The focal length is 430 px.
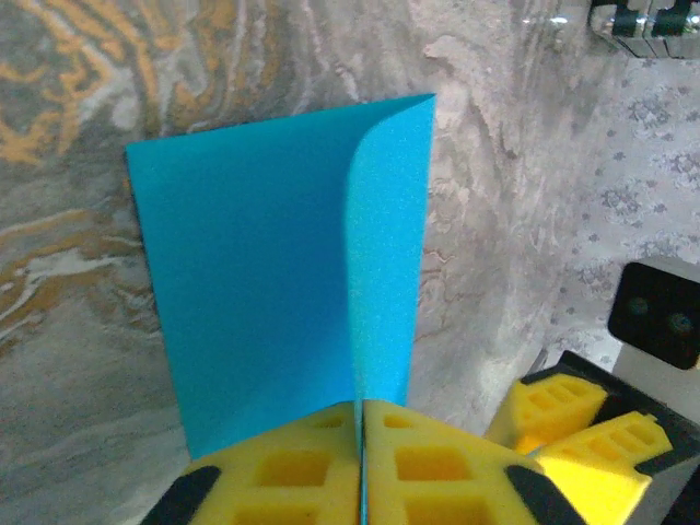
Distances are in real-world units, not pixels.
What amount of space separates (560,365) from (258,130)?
0.20m

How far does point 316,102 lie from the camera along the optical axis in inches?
3.45

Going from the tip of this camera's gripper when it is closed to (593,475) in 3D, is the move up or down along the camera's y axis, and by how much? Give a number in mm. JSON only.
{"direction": "down", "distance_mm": 39}

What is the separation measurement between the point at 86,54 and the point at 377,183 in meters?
0.07

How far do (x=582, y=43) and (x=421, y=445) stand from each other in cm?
28.8

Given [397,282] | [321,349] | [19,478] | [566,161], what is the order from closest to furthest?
[19,478]
[321,349]
[397,282]
[566,161]

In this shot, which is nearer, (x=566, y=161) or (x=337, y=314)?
(x=337, y=314)

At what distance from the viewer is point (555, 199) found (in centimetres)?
34.2

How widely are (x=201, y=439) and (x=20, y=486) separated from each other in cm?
3.1

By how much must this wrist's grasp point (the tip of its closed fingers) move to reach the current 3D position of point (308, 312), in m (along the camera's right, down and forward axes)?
(-0.012, -0.024, 0.006)

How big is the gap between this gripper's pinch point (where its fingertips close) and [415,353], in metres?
0.09

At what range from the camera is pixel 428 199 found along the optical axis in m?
0.14

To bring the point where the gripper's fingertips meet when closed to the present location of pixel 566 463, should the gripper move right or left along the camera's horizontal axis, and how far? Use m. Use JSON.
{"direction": "right", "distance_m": 0.073}

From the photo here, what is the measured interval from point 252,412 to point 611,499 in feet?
0.43

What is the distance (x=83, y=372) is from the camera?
6.4cm

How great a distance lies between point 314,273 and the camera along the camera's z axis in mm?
97

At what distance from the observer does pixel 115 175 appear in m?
0.06

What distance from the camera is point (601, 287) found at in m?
0.61

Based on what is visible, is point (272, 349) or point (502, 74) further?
point (502, 74)

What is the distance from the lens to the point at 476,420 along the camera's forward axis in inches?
13.43

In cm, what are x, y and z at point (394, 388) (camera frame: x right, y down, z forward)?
(1.5, 4.8, 16.4)

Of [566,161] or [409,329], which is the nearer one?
[409,329]

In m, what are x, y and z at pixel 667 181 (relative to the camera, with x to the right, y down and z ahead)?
(0.398, -0.105, 0.541)

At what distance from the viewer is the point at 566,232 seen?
1.468 feet

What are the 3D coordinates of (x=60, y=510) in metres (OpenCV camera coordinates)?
(-0.047, 0.039, 0.067)

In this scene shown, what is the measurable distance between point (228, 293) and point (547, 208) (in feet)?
1.00

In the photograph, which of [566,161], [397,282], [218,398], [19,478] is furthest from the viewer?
[566,161]
